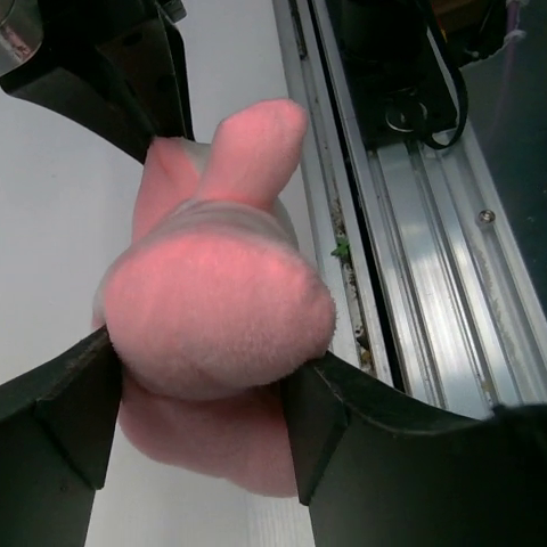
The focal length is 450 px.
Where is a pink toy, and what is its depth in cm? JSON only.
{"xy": [213, 308], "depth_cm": 10.3}
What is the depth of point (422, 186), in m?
0.330
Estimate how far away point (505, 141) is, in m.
0.323
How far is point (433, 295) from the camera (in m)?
0.297
